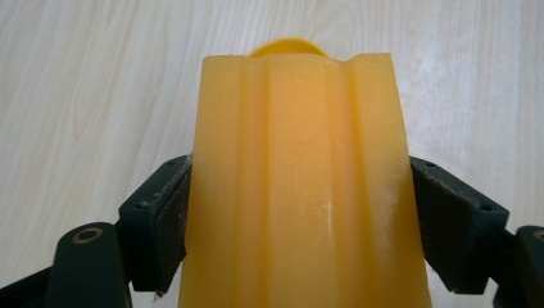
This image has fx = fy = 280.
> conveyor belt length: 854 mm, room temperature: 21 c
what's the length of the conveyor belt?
854 mm
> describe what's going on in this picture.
a ribbed orange-yellow block sits between two black gripper fingers, seen from close up. behind it is a light wood-grain surface, and a bit of something rounded and yellow pokes out past the far end of the block.
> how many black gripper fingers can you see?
two gripper fingers
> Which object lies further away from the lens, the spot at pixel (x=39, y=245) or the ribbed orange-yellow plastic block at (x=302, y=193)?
spot at pixel (x=39, y=245)
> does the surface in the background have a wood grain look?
yes, it has a pale wood grain pattern.
